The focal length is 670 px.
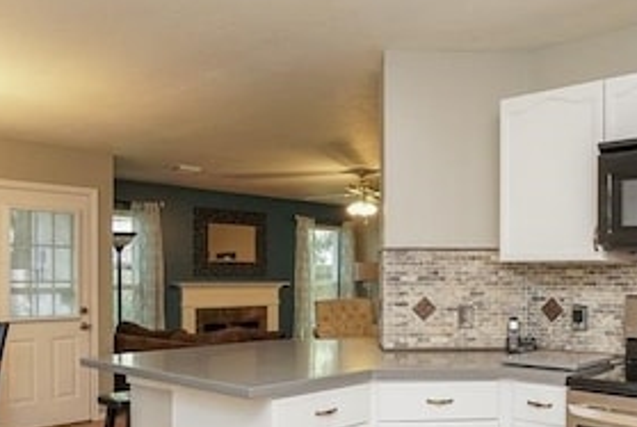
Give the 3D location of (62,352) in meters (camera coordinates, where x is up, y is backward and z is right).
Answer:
(-1.21, -5.90, -2.16)

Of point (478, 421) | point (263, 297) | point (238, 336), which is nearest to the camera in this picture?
point (478, 421)

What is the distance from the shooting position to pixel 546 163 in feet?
9.34

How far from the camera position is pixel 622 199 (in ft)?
8.30

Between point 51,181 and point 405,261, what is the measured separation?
12.5 feet

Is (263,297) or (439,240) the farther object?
(263,297)

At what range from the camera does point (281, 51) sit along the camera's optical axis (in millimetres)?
3444

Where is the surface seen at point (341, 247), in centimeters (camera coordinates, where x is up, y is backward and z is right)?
(-54, -1010, 37)

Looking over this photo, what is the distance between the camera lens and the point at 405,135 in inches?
131

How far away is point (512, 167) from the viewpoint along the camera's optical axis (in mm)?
2950

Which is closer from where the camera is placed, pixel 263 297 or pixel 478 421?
pixel 478 421

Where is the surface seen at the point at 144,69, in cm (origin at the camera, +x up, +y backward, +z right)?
(75, -380, -90)

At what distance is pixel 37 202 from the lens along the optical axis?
5876mm

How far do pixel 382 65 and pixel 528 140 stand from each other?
38.5 inches

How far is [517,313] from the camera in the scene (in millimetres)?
3163

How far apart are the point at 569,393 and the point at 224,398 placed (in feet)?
4.08

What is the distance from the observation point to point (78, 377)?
5.99 m

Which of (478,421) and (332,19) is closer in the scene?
(478,421)

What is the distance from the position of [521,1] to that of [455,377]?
153 cm

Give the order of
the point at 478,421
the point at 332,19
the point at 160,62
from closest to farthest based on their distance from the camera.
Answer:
the point at 478,421 < the point at 332,19 < the point at 160,62

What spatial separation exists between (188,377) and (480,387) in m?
1.11

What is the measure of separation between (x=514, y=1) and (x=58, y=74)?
8.09 feet

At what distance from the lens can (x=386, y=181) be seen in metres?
3.32
